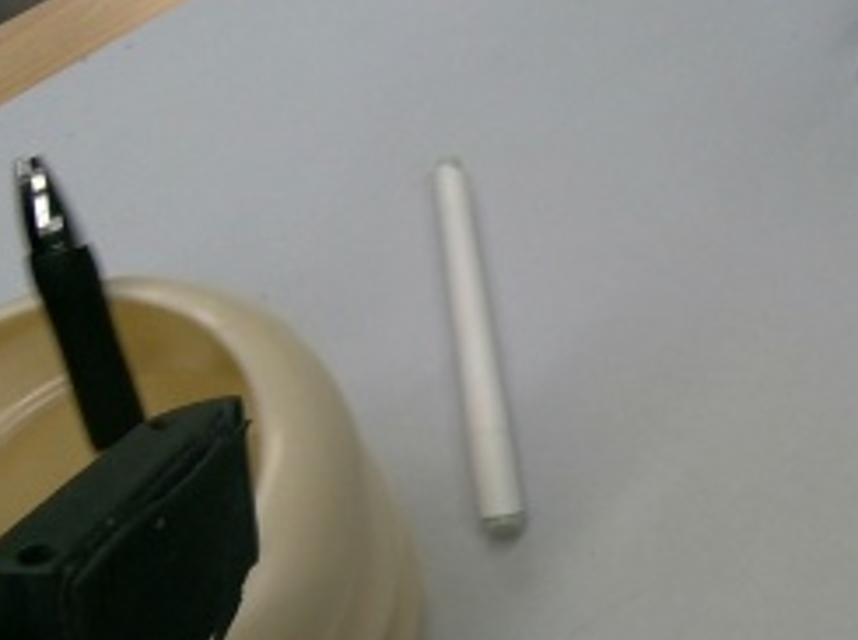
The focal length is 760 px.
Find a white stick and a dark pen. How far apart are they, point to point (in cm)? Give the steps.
White stick: pixel (478, 347), depth ≈ 24.2 cm
Dark pen: pixel (71, 309), depth ≈ 13.4 cm
Gap in the image plane ≈ 6.9 cm
Depth gap = 24.2 - 13.4 = 10.8 cm
Total distance = sqrt(gap in the image plane^2 + depth gap^2) = sqrt(6.9^2 + 10.8^2) = 12.8 cm
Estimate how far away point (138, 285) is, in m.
0.15
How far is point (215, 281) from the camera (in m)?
0.28
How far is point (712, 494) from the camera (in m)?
0.22
